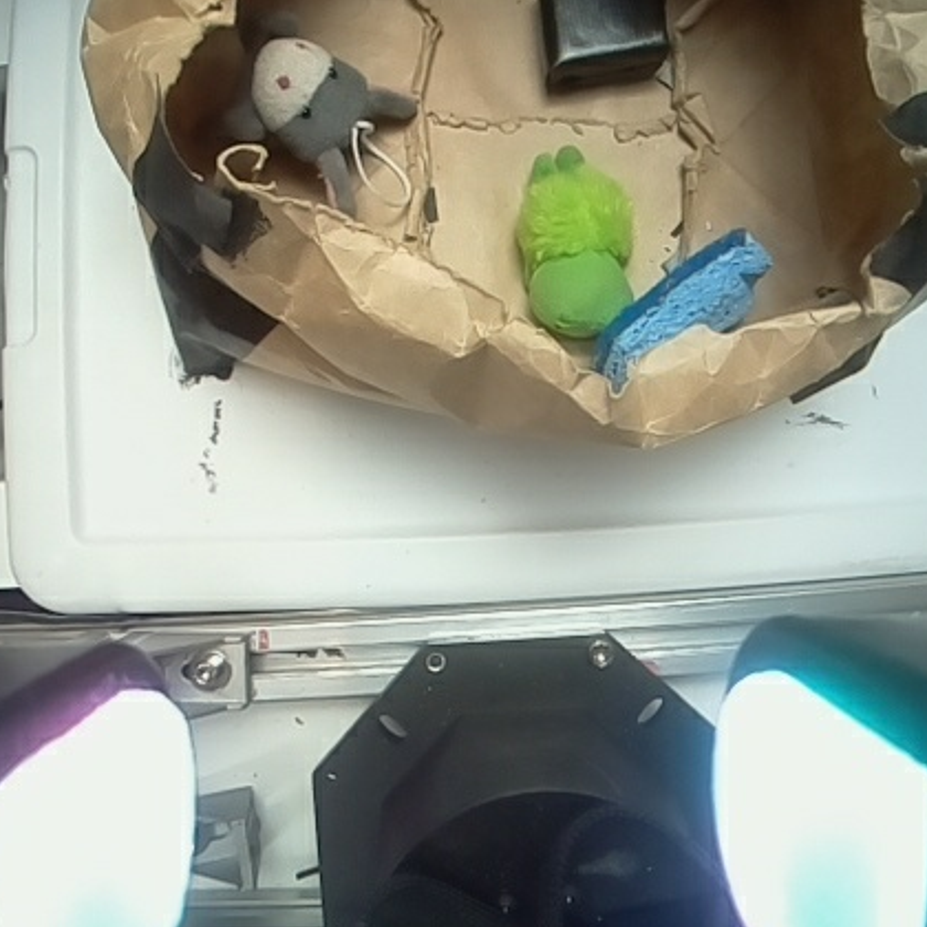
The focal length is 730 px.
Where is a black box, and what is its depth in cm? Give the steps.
Pixel: (608, 20)
Edges: (541, 28), (666, 13)
Size in pixels = sqrt((666 - 541)**2 + (28 - 13)**2) = 126 px
Actual size ~ 4.8 cm
Distance from the camera = focal length * actual size / size in pixels = 730 * 4.8 / 126 = 27.8 cm
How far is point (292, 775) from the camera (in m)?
0.278
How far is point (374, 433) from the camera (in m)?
0.282
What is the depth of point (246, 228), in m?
0.177
